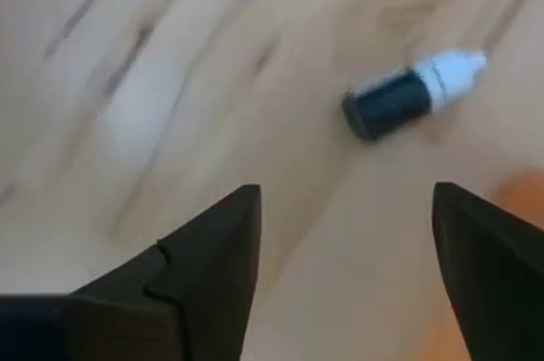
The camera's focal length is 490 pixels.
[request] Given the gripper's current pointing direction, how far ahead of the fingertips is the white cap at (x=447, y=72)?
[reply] Estimated 2.1 in.
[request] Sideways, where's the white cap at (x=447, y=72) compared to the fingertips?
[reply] Looks like 1.3 in to the right.
